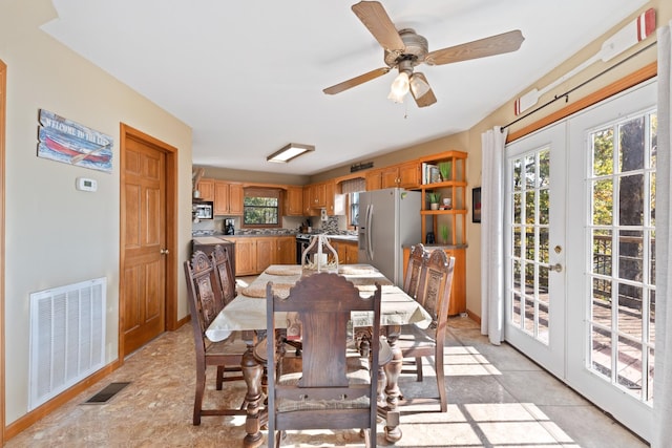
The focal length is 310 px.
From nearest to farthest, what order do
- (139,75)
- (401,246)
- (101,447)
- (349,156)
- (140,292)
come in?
1. (101,447)
2. (139,75)
3. (140,292)
4. (401,246)
5. (349,156)

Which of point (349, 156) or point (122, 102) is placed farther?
point (349, 156)

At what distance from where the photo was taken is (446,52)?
5.78ft

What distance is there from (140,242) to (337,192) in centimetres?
422

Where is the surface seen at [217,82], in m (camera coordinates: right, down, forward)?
(-1.00, -1.20, 2.66)

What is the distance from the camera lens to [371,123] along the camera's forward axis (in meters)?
3.79

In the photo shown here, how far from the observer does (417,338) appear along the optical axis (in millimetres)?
2133

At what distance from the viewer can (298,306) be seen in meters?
1.25

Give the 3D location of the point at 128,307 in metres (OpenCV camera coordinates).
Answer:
(-1.92, 0.78, 2.91)

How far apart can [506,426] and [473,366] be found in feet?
2.63

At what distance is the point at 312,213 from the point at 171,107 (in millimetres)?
4633

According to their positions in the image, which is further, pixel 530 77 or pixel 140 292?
pixel 140 292

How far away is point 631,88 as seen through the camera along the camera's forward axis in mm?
1758

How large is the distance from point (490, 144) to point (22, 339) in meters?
4.01

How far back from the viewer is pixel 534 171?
8.94 ft

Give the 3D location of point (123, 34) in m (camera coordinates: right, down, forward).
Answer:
(-1.34, -1.20, 1.98)

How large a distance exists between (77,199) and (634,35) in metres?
3.62

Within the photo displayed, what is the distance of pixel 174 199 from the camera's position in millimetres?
3521

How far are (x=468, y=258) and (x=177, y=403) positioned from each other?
343 cm

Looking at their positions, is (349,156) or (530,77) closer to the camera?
(530,77)

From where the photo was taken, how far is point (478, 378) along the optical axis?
8.10 feet

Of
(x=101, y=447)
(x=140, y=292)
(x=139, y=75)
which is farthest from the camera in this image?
(x=140, y=292)

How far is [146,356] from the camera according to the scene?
2.86 meters
